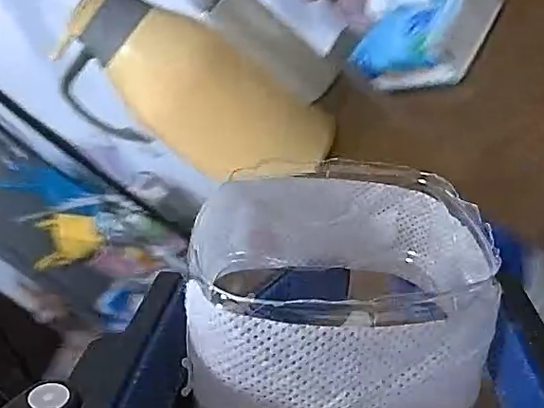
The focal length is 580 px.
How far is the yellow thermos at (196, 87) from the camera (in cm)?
61.2
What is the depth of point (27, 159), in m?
2.603
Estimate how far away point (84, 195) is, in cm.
233.8
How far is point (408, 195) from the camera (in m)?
0.137
